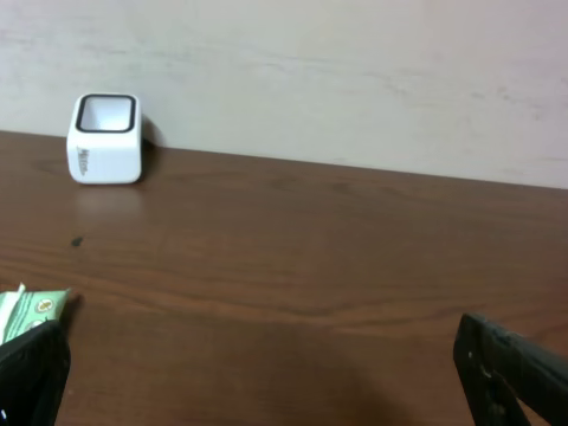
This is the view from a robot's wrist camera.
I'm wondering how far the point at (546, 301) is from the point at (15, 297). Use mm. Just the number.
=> 471
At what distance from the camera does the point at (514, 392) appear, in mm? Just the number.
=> 79
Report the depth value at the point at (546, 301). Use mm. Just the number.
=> 394
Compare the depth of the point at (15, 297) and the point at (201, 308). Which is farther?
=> point at (201, 308)
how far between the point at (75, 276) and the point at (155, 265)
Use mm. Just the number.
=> 72
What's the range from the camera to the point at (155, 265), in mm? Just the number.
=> 361
